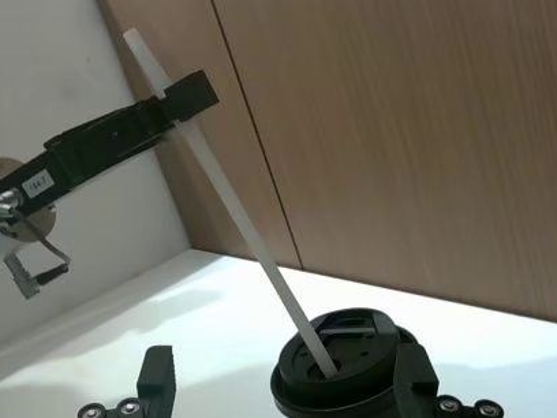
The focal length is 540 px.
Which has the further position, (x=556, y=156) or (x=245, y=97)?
(x=245, y=97)

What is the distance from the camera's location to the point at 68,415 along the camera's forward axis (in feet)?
1.820

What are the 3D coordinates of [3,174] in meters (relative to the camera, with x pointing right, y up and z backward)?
(-0.163, 0.021, -0.310)

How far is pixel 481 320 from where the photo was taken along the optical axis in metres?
0.485

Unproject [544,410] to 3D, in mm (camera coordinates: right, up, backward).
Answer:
(178, -135, -359)

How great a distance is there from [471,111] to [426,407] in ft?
1.083

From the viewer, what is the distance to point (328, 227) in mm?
649

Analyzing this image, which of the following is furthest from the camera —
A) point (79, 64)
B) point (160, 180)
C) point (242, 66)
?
point (160, 180)

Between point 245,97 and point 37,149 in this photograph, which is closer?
point 245,97

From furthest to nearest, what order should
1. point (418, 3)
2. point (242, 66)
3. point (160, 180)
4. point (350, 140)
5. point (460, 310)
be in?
point (160, 180) → point (242, 66) → point (350, 140) → point (460, 310) → point (418, 3)

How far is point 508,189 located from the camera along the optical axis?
0.432 meters

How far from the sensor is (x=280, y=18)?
1.838 ft

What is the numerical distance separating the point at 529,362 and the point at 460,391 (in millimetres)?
58

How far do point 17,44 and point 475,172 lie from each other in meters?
0.715

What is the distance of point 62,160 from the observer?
258mm

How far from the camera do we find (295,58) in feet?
1.865

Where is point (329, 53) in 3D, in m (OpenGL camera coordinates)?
(0.048, 0.148, -0.526)

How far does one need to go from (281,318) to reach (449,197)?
237 millimetres

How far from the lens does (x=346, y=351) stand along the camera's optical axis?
0.986 feet

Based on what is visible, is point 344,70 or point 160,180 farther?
point 160,180

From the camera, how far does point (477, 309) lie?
504mm

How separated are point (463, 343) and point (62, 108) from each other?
710 mm

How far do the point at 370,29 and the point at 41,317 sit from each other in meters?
0.697
